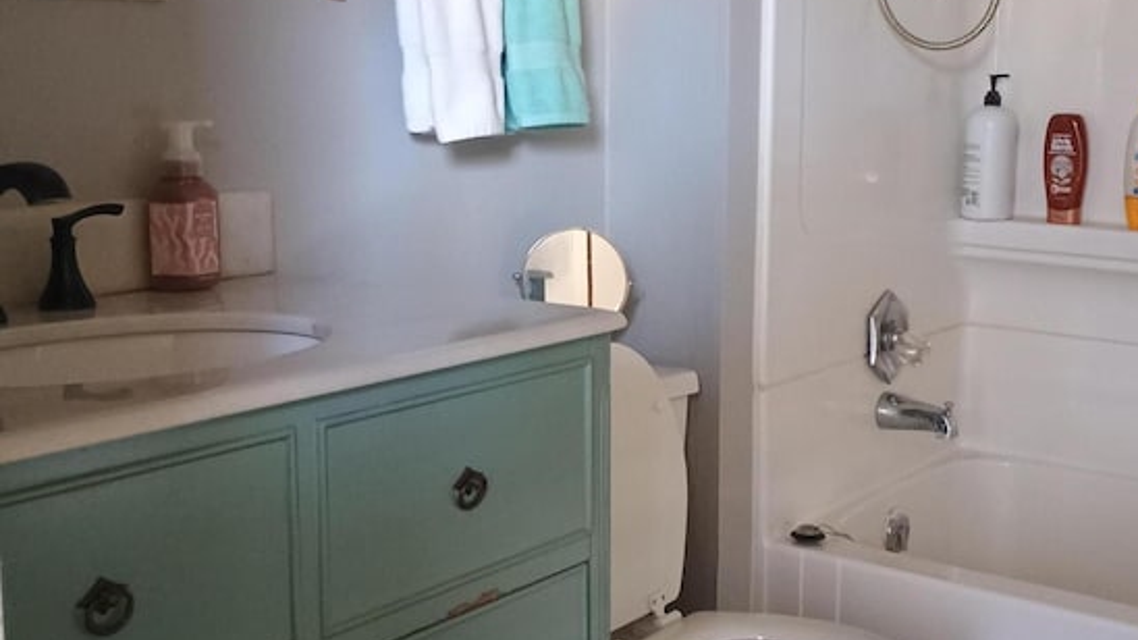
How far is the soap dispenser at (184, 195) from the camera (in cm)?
182.0
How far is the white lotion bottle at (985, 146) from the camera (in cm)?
304.1
